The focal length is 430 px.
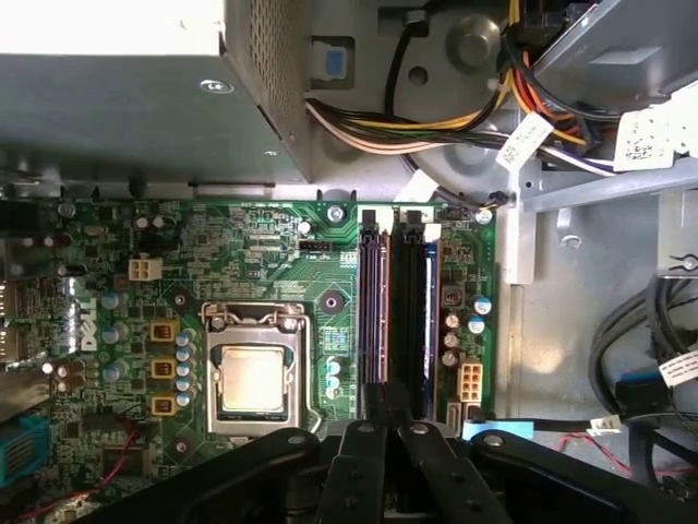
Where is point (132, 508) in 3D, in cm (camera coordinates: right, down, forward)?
(-3.9, 4.3, 7.7)

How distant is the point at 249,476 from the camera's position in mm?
91

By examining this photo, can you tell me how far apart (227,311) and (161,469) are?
0.296 feet

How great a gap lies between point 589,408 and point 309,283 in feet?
0.547

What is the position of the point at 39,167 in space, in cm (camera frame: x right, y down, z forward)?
(-12.7, -4.1, 17.5)

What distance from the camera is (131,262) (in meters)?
0.201

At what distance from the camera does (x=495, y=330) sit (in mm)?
223

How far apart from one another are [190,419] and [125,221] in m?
0.104

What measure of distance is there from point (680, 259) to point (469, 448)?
0.127 meters

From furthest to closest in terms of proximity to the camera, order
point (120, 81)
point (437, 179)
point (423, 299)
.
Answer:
point (437, 179), point (423, 299), point (120, 81)

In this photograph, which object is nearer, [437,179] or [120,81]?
[120,81]

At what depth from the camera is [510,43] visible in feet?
0.516

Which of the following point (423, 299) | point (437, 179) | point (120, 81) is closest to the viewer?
point (120, 81)

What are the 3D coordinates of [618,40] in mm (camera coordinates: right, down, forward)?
(88, -73, 139)

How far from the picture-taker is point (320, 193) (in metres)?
0.219

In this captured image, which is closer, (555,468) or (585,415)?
(555,468)

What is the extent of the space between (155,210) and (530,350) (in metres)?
0.207

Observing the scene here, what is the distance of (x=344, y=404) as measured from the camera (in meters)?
0.215

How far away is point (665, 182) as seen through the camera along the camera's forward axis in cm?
11.4

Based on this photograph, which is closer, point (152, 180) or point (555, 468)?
point (555, 468)

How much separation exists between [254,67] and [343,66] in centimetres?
14.0

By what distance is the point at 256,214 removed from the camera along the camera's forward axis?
21.1 cm

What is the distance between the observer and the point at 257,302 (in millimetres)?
211
